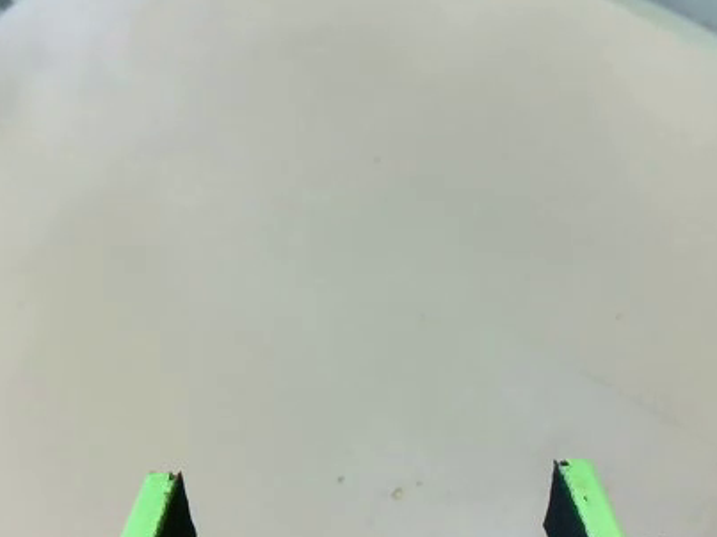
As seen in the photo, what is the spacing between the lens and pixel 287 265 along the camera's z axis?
0.350 m

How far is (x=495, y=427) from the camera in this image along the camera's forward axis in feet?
0.866

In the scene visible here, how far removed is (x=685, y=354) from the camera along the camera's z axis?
0.255 m

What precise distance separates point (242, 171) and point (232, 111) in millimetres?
69

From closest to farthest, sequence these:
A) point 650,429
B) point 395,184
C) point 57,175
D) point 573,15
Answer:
point 650,429 → point 395,184 → point 573,15 → point 57,175

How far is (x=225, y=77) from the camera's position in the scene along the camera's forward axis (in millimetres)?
480

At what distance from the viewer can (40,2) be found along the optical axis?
76.8 centimetres

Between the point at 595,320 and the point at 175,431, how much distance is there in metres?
0.210

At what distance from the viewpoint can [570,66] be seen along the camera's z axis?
1.238 feet

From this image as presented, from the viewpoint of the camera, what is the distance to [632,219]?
0.992 ft

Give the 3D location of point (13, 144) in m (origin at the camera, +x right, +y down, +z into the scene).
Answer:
(-0.321, -0.121, 0.542)

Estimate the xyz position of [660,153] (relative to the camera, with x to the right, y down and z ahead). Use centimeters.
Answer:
(16.2, -6.3, 32.0)

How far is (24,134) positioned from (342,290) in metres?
0.401

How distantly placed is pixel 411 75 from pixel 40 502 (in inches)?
13.60

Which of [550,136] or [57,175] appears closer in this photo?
[550,136]

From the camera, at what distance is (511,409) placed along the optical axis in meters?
0.267

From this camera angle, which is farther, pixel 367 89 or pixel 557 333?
pixel 367 89

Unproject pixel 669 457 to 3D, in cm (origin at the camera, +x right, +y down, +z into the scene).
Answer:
(12.6, 7.4, 23.3)

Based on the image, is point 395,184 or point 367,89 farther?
point 367,89

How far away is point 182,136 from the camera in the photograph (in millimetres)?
453

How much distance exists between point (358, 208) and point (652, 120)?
0.175 m

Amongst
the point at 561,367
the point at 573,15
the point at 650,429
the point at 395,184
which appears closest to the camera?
the point at 650,429

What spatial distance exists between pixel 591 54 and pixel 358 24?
0.587 ft
